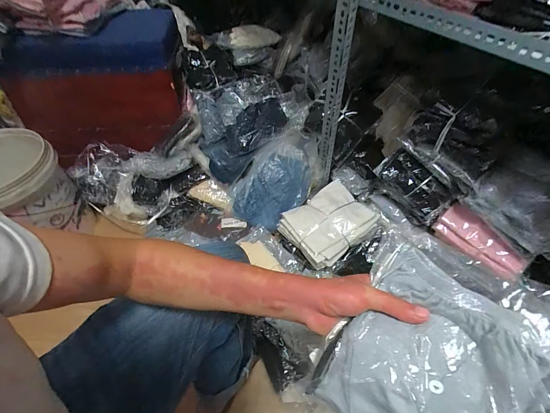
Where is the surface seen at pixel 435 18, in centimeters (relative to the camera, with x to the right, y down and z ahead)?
(29.6, -34.4, 52.2)

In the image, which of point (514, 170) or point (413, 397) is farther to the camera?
point (514, 170)

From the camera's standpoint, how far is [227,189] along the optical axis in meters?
1.071

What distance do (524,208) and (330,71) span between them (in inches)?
23.34

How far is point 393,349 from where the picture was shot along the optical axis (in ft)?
0.949

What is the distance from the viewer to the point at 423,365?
0.270 metres

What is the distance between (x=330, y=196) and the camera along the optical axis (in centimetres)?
100.2

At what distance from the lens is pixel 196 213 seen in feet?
3.586

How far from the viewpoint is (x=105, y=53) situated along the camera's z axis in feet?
3.434

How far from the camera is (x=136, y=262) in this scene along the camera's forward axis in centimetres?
36.4

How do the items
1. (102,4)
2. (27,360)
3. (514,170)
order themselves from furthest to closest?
(102,4), (514,170), (27,360)

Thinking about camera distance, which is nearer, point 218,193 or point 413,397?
point 413,397

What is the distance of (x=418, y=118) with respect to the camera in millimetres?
775

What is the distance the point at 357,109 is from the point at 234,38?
623 mm

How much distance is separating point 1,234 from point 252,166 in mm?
824

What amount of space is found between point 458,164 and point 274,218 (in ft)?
1.961

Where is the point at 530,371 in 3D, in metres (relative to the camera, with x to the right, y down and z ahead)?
(0.209, 0.135, 0.224)

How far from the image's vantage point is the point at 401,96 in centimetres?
95.4

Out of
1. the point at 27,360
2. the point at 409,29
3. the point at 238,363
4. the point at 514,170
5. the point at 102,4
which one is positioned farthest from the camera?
the point at 102,4

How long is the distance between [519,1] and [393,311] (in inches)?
21.74

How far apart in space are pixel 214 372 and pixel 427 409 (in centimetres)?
41.4

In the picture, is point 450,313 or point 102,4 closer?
point 450,313

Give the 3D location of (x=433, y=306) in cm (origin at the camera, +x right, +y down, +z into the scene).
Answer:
(17.0, 10.7, 29.7)
